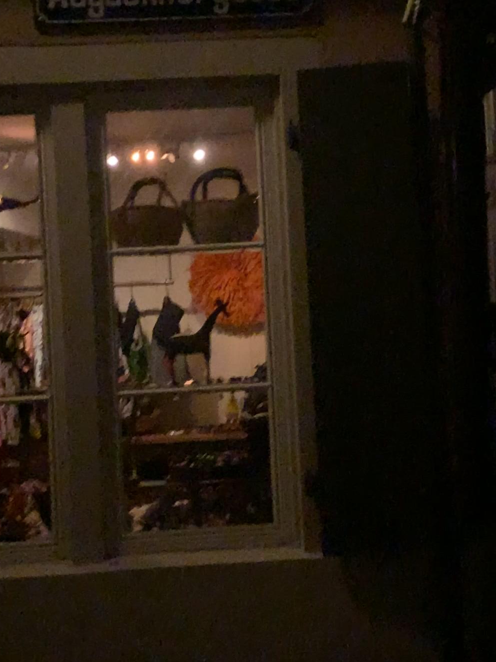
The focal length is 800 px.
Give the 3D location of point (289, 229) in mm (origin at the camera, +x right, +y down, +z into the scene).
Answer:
(132, -328, 2580)

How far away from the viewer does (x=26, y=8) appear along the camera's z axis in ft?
8.25

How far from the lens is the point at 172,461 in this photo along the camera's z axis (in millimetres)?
2717

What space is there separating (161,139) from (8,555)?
7.74 feet

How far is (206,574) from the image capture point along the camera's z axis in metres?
2.58

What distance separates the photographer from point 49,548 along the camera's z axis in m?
2.59

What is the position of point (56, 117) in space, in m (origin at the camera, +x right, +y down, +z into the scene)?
(-0.61, -0.69, 2.54)

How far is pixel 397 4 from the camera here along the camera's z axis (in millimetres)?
2574

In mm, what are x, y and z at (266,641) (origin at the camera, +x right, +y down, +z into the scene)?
(58, 981, 2556)

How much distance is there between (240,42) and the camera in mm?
2559

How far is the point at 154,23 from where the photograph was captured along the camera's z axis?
8.31 feet

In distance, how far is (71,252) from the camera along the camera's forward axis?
2559mm

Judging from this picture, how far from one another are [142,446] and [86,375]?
0.31 metres

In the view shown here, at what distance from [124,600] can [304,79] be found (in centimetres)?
175

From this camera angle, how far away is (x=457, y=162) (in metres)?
2.62
